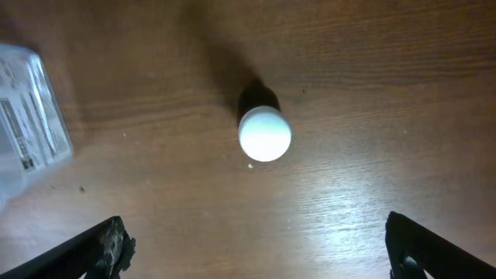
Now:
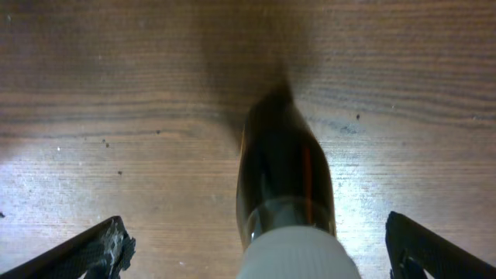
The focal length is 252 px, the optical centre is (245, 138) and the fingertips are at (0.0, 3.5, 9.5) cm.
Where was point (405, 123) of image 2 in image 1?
[333, 92]
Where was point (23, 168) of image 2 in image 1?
[102, 152]
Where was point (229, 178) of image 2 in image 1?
[233, 142]
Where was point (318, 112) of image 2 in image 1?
[279, 91]
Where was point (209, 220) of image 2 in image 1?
[223, 174]
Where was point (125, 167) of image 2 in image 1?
[166, 142]
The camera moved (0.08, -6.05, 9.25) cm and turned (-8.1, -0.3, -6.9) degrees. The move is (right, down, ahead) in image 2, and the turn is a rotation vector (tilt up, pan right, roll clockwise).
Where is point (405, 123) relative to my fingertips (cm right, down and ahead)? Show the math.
Same point in image 1: (333, 92)
Lens distortion: small
Without the rotation = (333, 92) rotated by (8.1, 0.3, 6.9) degrees = (345, 66)
Shift in x = 345 - 405 = -60 px
Pixels from centre = 345 - 245 = 100 px
Depth = (focal length · move right - pixels from centre · move ahead) / shift = (252 · 0.08 - 100 · 9.25) / (-60) = (20.16 - 925) / (-60) = -904.84 / (-60) = 15.1 cm
Right of the camera = (x - centre x) · depth / focal length = (405 - 245) · 15.1 / 252 = 9.6 cm
Down from the camera = (y - centre y) · depth / focal length = (123 - 138) · 15.1 / 252 = -0.9 cm
Offset = (right, down, depth) - fingertips = (9.6, -0.9, 15.1) - (0.0, 3.5, 9.5) = (9.6, -4.4, 5.6) cm
Is that point where the fingertips would close? no
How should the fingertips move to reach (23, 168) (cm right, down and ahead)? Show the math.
Same point in image 1: (102, 152)
Lens distortion: small
Without the rotation = (102, 152) rotated by (8.1, 0.3, 6.9) degrees = (104, 99)
Shift in x = 104 - 23 = 81 px
Pixels from centre = 104 - 245 = -141 px
Depth = (focal length · move right - pixels from centre · move ahead) / shift = (252 · 0.08 - (-141) · 9.25) / 81 = (20.16 - (-1304.25)) / 81 = 1324.41 / 81 = 16.4 cm
Right of the camera ≈ -14.6 cm
Down from the camera ≈ 2.0 cm
Offset = (right, down, depth) - fingertips = (-14.6, 2.0, 16.4) - (0.0, 3.5, 9.5) = (-14.6, -1.5, 6.9) cm
Is that point where the fingertips would close? no
